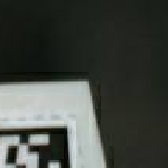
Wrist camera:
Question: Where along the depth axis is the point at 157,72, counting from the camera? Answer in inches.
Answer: 5.5 in

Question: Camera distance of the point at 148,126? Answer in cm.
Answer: 14.6 cm

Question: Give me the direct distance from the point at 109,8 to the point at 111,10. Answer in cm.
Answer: 0.1 cm

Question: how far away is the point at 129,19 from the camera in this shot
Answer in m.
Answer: 0.130 m

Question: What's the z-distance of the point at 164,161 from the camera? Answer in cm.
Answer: 15.2 cm

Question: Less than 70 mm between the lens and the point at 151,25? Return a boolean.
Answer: false

